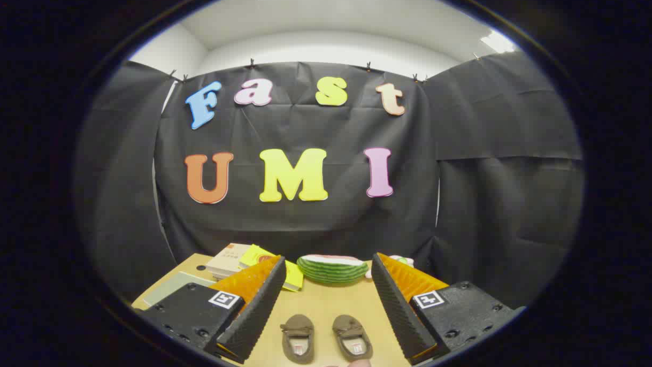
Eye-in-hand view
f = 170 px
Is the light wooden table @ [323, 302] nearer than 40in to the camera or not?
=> yes
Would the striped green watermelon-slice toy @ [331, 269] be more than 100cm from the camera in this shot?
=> no
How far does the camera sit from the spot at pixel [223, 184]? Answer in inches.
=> Its depth is about 31.7in.
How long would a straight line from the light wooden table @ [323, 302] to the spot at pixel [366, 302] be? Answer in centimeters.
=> I'd say 15.8cm.
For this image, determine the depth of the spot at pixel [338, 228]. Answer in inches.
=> It's about 34.8in away.
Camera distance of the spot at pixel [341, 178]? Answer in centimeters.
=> It's 89.3cm away.
